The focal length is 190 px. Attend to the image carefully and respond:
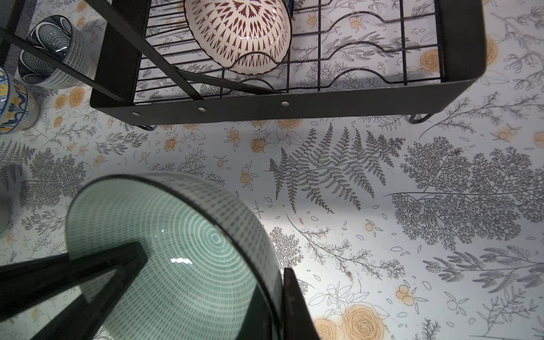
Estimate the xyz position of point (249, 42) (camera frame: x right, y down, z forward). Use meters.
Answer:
(-0.034, -0.161, 0.256)

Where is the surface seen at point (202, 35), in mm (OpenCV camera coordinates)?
(-86, -151, 227)

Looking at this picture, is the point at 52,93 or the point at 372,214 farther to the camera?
the point at 52,93

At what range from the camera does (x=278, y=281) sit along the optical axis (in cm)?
7.7

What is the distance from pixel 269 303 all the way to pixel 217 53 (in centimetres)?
26.7

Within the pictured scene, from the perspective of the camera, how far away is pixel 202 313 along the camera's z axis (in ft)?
0.396

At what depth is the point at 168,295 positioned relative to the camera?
12.3cm

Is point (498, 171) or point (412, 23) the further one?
point (412, 23)

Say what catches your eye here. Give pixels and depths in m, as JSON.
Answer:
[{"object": "dish rack", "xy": [324, 103], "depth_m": 0.183}]

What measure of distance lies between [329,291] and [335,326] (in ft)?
0.104

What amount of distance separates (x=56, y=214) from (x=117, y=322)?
0.340m

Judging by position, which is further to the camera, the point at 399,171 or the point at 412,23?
the point at 412,23

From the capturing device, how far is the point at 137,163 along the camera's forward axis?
296mm

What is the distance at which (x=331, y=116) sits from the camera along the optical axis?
21.0 centimetres

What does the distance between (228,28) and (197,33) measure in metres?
0.045

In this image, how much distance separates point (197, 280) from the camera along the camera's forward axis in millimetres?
126

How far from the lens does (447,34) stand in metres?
0.191

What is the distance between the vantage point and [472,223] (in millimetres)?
189
